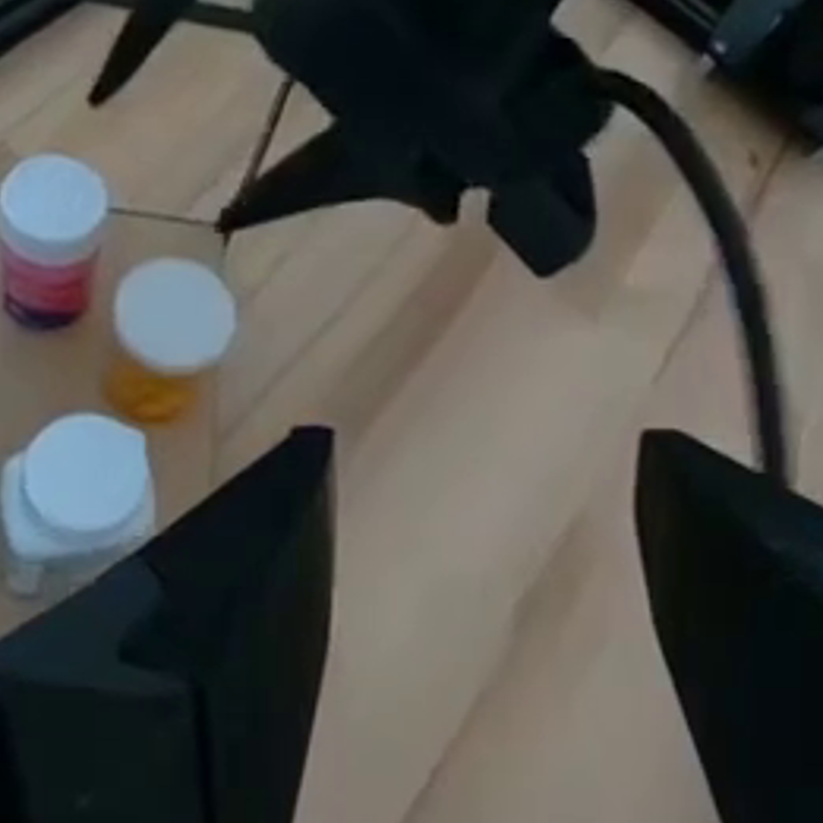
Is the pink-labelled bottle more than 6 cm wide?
nope
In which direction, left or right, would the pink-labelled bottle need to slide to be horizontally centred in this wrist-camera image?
right
